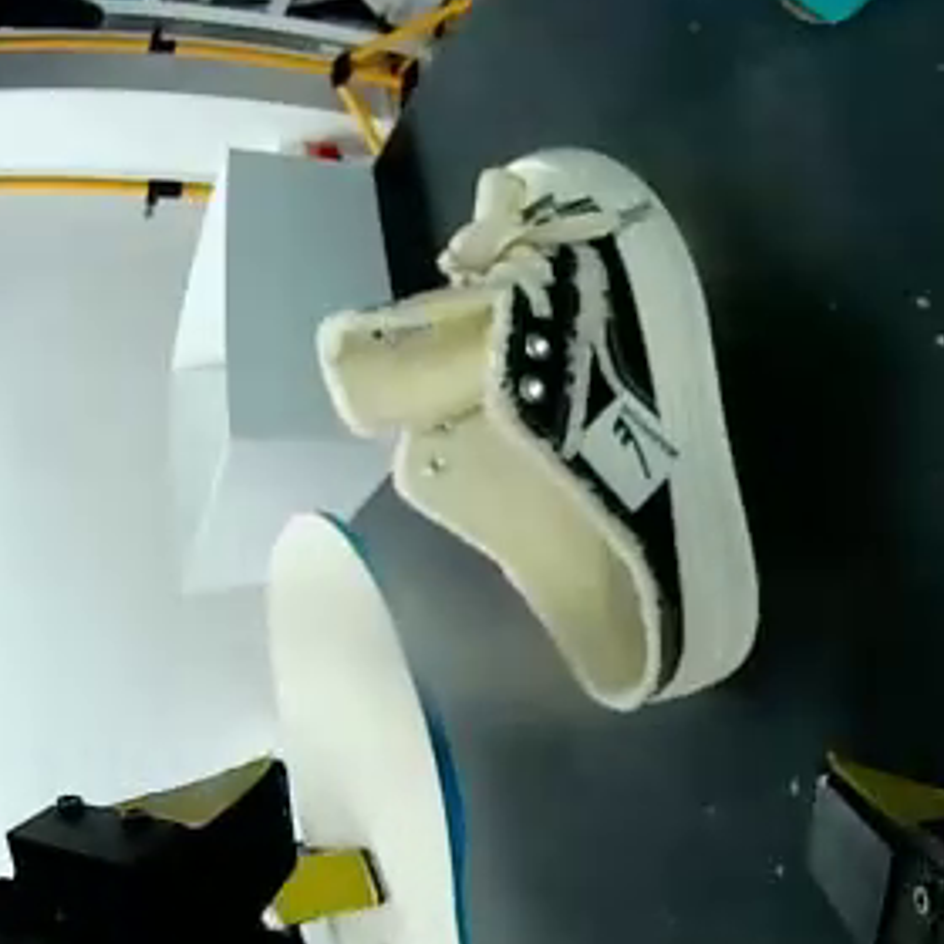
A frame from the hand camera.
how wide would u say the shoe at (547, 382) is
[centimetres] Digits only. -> 18.2
